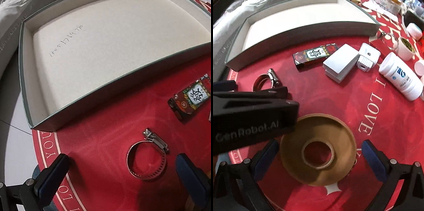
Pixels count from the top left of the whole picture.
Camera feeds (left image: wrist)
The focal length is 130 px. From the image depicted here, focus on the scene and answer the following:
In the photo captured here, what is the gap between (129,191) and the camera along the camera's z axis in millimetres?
94

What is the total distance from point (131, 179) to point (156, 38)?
0.515ft

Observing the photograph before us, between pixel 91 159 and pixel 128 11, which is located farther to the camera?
pixel 128 11

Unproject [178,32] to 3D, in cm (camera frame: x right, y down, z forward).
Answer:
(9.4, -10.4, 13.0)

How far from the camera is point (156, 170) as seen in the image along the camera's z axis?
9.5 cm

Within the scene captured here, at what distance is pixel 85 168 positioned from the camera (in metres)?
0.11

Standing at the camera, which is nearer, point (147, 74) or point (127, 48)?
point (147, 74)

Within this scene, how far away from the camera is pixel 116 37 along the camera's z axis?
13.8cm

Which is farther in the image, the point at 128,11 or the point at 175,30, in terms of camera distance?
the point at 128,11

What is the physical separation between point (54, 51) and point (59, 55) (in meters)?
0.01

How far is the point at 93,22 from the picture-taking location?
0.500 ft

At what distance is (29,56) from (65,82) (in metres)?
0.07

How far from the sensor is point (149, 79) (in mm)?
116

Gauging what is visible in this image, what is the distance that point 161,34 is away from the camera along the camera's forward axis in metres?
0.13

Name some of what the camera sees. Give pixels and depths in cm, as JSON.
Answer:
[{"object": "shallow empty box", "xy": [117, 46], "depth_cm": 13.3}, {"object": "red mat", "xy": [109, 112], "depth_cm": 11.5}, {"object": "metal hose clamp", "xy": [147, 159], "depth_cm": 10.0}]

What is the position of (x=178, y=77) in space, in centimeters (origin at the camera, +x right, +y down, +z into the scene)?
(7.5, -3.1, 11.3)

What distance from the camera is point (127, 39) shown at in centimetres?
13.4

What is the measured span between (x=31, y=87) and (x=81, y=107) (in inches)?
2.57
